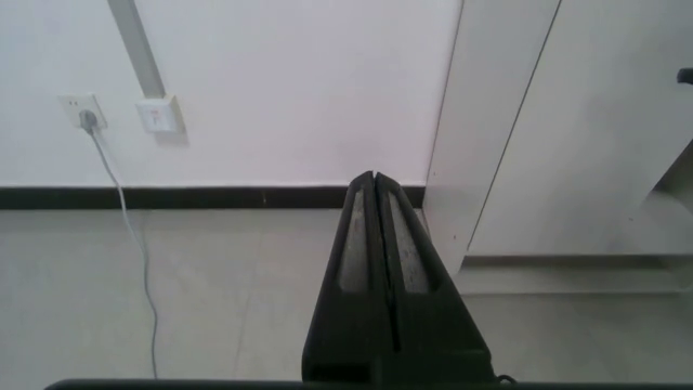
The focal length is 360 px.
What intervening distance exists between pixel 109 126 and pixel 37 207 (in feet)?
0.849

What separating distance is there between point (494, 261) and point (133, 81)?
682mm

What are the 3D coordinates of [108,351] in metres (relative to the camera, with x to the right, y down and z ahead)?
(-0.354, 0.227, 0.524)

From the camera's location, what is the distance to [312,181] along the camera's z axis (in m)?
0.683

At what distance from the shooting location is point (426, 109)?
1.978 ft

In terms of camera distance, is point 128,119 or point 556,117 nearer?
point 556,117

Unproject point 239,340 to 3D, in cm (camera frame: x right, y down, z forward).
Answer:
(-16.1, 21.6, 54.0)

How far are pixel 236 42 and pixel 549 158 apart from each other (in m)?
0.458

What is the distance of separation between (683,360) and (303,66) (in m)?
0.766

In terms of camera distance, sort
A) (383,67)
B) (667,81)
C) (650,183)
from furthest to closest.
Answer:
(383,67)
(650,183)
(667,81)

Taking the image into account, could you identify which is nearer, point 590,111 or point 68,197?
point 590,111

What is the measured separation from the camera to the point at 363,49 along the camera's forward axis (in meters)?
0.537

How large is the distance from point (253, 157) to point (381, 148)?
0.234 m

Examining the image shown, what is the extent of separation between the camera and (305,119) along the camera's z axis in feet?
1.979

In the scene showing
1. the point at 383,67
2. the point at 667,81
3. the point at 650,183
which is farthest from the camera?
the point at 383,67

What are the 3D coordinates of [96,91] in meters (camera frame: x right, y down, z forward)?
(-0.395, -0.173, 0.556)

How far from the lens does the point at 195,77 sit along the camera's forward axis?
0.550 meters

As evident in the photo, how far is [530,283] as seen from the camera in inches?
24.58

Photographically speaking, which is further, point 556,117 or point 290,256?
point 290,256

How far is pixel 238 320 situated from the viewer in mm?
563

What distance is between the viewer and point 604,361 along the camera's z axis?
0.549m

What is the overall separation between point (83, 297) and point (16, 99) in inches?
13.25

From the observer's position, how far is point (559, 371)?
0.532 metres
